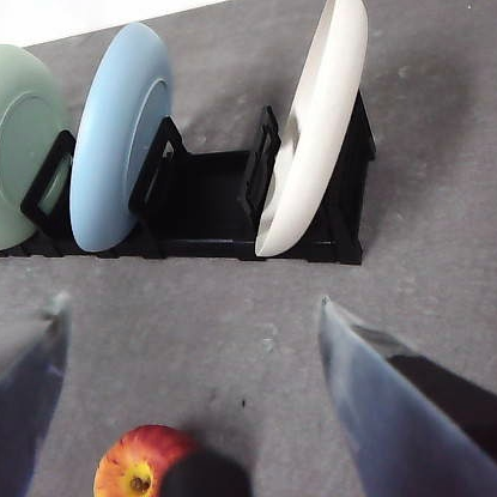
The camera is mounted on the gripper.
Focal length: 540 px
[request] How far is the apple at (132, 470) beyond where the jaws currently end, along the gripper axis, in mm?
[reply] Looks like 132 millimeters.
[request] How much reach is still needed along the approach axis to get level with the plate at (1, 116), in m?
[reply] About 0.375 meters along the axis.
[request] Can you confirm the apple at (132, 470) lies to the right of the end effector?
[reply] no
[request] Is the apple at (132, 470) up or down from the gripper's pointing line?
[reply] Shift down.
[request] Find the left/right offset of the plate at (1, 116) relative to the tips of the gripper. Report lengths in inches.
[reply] 6.9 inches to the left, more or less.
